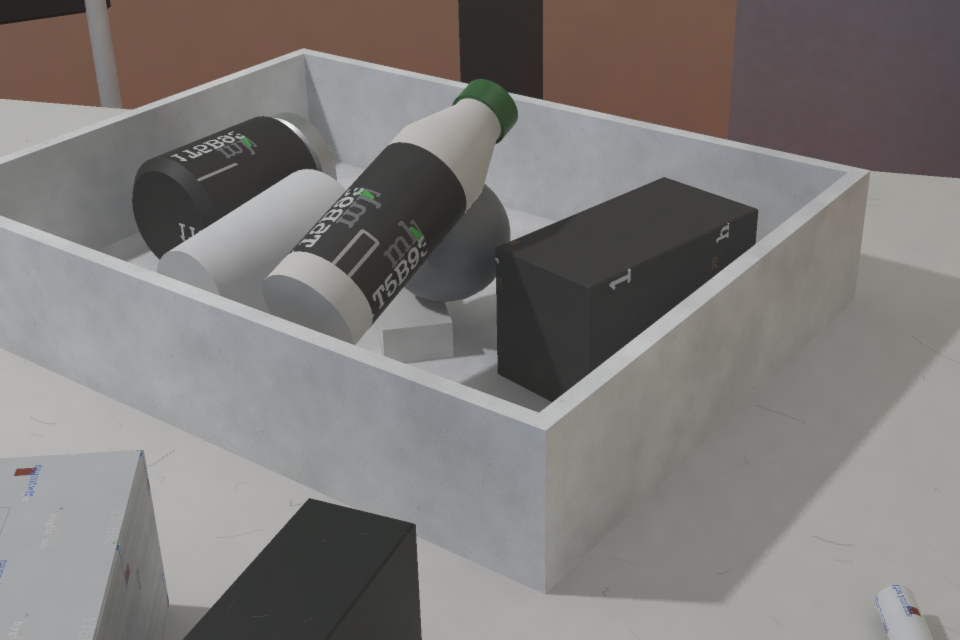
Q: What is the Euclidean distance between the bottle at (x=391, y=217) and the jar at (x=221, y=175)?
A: 186 millimetres
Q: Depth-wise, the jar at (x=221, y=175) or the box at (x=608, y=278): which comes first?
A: the box
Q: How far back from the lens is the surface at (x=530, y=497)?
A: 501 millimetres
